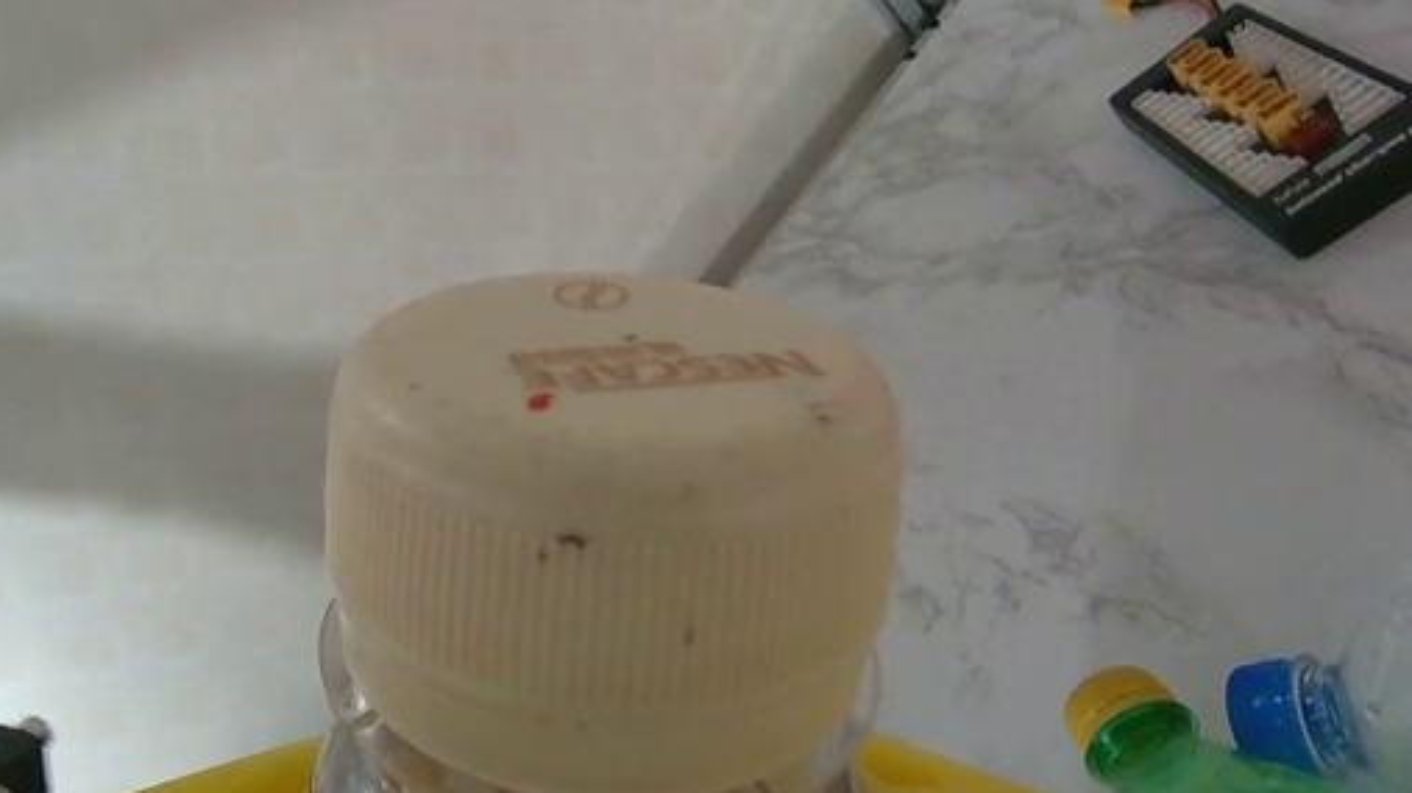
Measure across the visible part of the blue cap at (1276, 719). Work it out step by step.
Real size ≈ 1.7 cm
Endpoints: (1231, 731), (1301, 713)
Size in the image = √((1301 − 1231)² + (731 − 713)²) = 72 px
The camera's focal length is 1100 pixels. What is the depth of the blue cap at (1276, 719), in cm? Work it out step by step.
Distance = focal length × real size ÷ size in the image = 1100 × 1.7 ÷ 72 = 26.0 cm
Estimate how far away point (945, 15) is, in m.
0.75
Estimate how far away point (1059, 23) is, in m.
0.61
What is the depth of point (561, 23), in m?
0.70
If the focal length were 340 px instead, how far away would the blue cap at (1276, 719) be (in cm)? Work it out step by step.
Distance = focal length × real size ÷ size in the image = 340 × 1.7 ÷ 72 = 8.0 cm
